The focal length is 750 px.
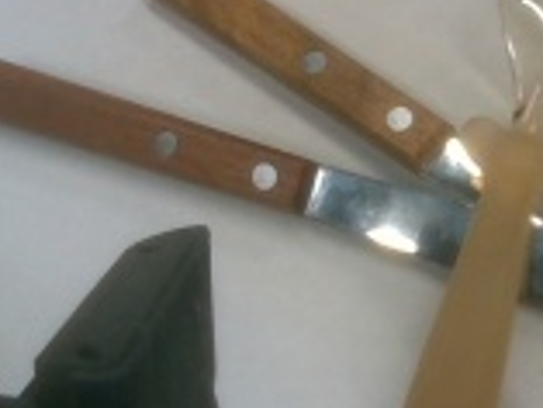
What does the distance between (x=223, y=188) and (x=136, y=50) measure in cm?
5.7

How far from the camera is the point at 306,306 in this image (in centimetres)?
17.0

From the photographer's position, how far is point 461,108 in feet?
0.586

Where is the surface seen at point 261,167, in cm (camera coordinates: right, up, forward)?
(-0.2, 0.8, 17.4)

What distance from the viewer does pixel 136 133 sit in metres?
0.187

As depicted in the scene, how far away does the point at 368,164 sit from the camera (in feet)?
0.586

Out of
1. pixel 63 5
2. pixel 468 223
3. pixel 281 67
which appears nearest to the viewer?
pixel 468 223

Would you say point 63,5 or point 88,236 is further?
point 63,5

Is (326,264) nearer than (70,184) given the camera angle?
Yes

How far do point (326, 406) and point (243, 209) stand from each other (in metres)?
0.051

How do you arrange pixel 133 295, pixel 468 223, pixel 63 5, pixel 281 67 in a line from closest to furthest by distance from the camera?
pixel 133 295
pixel 468 223
pixel 281 67
pixel 63 5

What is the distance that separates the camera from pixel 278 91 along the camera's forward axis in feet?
0.634

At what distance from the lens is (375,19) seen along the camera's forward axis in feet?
0.638

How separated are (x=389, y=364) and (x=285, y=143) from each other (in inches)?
2.39

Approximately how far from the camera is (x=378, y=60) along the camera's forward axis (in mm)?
190

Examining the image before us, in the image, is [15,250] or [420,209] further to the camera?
[15,250]

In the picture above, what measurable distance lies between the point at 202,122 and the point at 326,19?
42mm

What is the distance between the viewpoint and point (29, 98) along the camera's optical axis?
0.653ft

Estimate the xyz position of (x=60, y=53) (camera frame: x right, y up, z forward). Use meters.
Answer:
(-0.058, 0.042, 0.217)

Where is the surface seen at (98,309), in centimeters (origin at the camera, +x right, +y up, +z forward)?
(-1.8, -1.1, 8.2)

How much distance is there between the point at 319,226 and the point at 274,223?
11 millimetres

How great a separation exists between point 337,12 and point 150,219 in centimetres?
7.2

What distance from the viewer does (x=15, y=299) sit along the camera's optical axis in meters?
0.190
